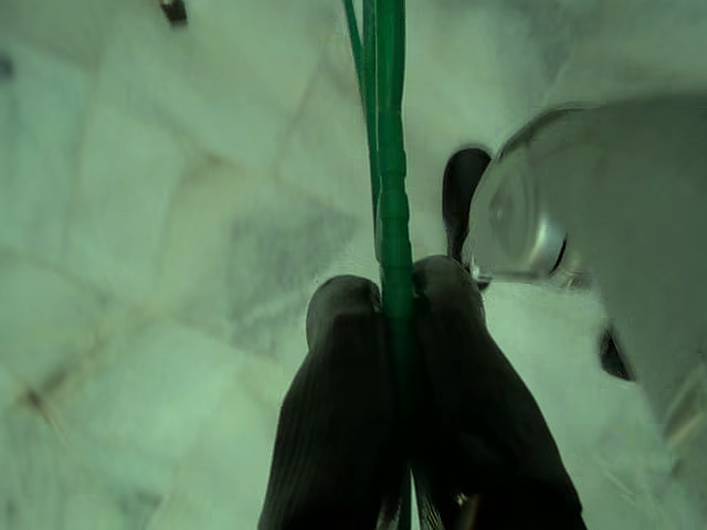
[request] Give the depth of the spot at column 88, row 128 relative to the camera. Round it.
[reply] ~62 centimetres.
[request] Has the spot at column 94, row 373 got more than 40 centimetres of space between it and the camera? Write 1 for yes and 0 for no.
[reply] 1
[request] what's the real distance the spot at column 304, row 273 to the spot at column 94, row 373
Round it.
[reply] ~37 centimetres.
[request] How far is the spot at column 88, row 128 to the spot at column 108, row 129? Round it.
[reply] ~3 centimetres.
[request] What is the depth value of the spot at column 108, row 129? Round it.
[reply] ~62 centimetres.
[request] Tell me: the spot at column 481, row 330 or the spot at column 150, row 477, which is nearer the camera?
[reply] The spot at column 481, row 330.
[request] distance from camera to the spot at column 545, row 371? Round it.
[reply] ~63 centimetres.
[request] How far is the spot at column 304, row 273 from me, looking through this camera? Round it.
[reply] ~63 centimetres.
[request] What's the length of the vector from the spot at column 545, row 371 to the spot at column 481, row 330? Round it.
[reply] ~63 centimetres.
